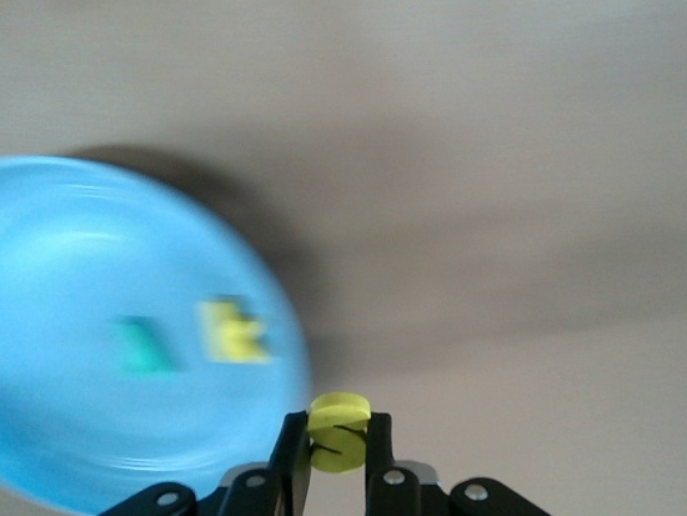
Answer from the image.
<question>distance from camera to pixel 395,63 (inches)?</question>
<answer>roughly 7.5 in</answer>
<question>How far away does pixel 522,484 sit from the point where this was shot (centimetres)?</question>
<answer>roughly 26.2 cm</answer>
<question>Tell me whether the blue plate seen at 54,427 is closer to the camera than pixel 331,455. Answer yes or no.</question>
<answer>no</answer>
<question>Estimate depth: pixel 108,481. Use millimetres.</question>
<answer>roughly 276 mm</answer>
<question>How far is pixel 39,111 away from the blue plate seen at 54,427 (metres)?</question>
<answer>roughly 0.169 m</answer>
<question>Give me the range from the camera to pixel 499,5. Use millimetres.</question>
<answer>roughly 180 mm</answer>
